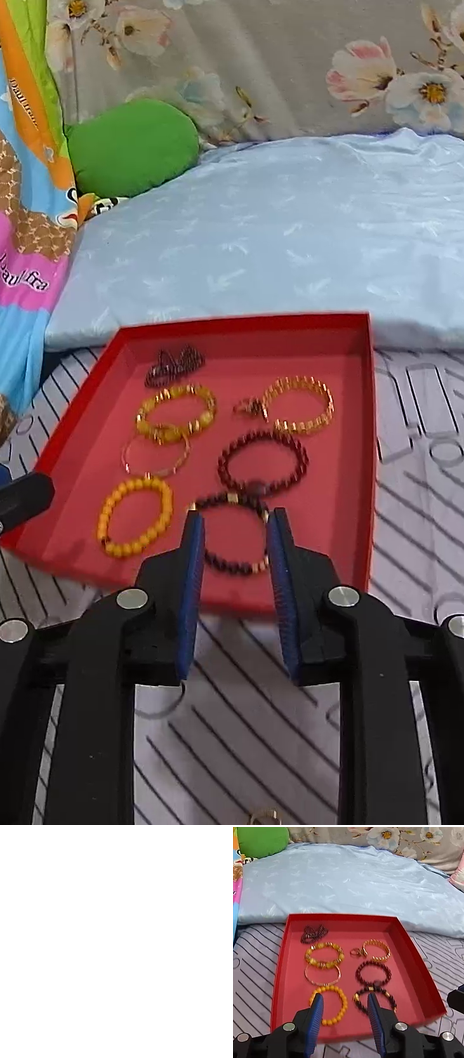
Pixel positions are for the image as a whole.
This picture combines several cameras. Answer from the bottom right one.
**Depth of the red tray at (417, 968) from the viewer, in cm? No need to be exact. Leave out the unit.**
27

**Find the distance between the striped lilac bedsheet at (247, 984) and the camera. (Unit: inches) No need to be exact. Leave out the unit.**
9

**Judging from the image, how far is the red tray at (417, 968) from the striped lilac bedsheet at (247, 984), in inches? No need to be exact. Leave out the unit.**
12

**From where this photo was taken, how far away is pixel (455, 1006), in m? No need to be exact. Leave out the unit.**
0.11

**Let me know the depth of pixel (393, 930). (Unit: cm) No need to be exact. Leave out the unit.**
36

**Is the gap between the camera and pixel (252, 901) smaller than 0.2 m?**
No

